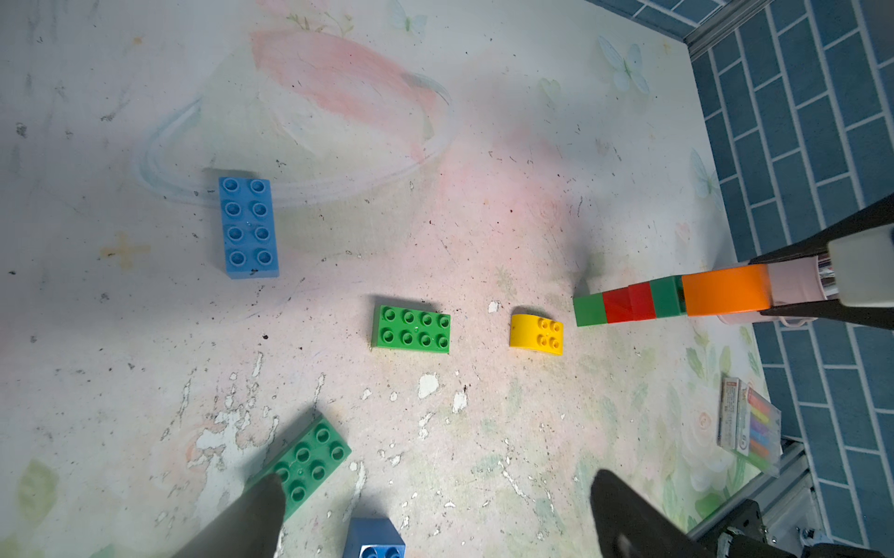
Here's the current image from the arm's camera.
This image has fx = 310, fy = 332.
1. From the tips of the fingers, how far forward along the approach axis is the blue oblong brick at <247, 228>? Give it in centimeters.
About 15.2 centimeters.
2. Could you tell me how far to the left or right the blue oblong brick at <247, 228> is from the fingers? Give it in centimeters.
13.1 centimeters left.
3. Looking through the gripper camera, what's the vertical distance between the gripper's aim line and the blue oblong brick at <247, 228>? Give it in centimeters.
3.1 centimeters up.
